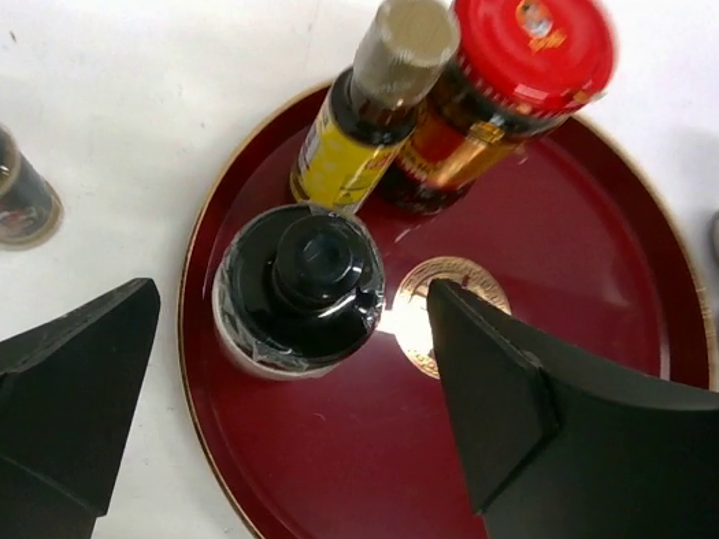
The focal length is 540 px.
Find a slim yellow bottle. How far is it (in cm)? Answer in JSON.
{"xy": [367, 115], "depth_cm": 19.7}
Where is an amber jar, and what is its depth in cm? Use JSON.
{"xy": [534, 59], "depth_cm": 19.1}
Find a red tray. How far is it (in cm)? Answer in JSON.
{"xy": [337, 463], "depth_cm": 27.1}
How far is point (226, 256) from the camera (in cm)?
18.2
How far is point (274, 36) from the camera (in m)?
0.336
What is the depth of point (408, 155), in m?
0.264
